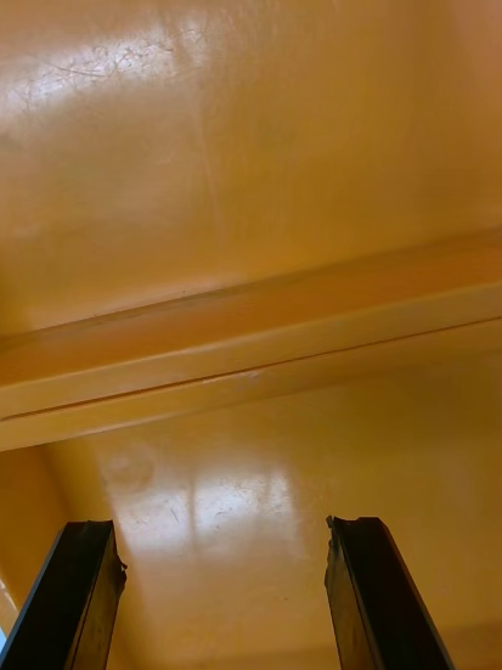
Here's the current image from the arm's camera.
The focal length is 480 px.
Measured from the camera, the yellow bin seen at (240, 359) is eight inches away.
From the camera's viewpoint, the closer of pixel (85, 46) and pixel (101, 258) is pixel (85, 46).
The depth at pixel (227, 488) is twelve inches.
The Euclidean distance from pixel (189, 466) to the yellow bin seen at (240, 359) measures five inches.
The camera sees pixel (409, 414) at a depth of eleven inches.
